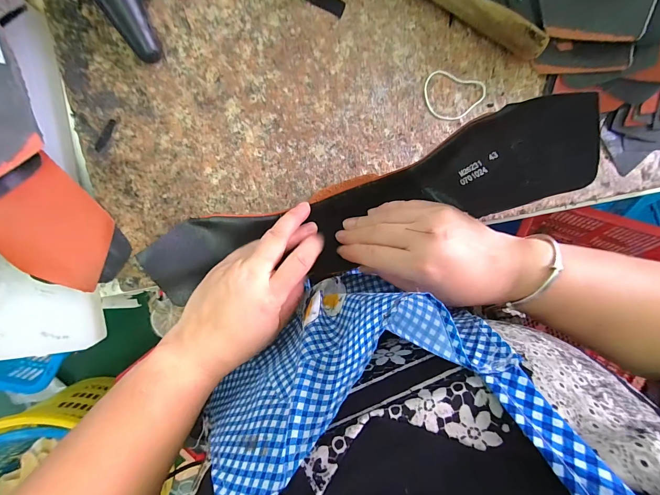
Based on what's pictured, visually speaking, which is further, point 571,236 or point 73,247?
point 571,236

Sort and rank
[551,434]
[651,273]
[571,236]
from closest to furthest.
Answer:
[551,434] < [651,273] < [571,236]

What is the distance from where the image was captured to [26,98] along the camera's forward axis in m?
0.237

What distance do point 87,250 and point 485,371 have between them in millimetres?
322

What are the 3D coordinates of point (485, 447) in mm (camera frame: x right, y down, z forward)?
(75, 97, 149)

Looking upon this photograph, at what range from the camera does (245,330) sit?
227mm

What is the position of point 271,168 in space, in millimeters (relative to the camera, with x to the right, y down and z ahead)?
(-54, -73, 285)

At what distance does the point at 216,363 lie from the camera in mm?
228

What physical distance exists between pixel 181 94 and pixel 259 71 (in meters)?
0.071

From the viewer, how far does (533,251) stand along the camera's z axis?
22.6 cm

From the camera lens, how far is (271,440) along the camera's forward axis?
172 millimetres

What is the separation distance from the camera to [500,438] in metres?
0.151

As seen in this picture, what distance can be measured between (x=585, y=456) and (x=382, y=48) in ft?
1.043

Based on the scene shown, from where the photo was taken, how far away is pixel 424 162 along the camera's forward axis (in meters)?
0.258

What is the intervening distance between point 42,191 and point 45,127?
2.10 inches

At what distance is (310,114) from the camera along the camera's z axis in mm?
283

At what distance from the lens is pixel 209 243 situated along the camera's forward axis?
0.269 m

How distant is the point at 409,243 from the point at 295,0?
235mm

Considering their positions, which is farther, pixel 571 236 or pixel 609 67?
pixel 571 236

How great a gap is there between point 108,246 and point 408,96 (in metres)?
0.307

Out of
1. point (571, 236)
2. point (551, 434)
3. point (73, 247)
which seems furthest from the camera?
point (571, 236)

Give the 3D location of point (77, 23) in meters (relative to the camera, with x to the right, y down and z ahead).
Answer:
(-0.207, -0.184, 0.254)

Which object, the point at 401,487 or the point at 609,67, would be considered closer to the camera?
the point at 401,487
